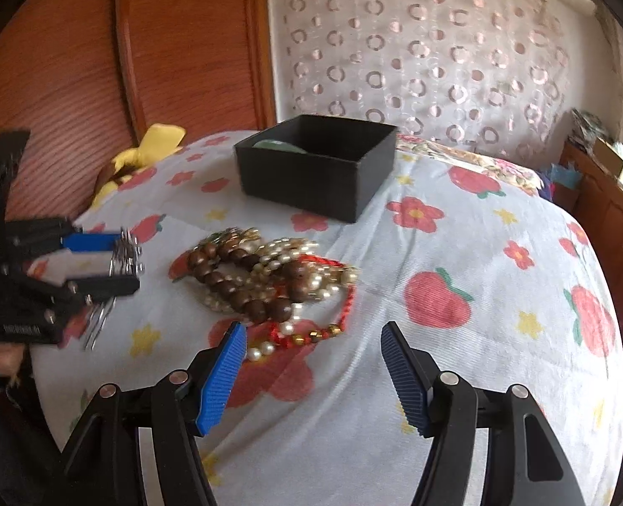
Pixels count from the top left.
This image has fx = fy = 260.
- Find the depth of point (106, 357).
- 5.0 in.
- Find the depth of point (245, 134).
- 17.4 in.
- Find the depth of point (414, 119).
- 67.3 in.
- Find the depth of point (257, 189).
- 9.8 in.
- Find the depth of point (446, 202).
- 9.4 in.
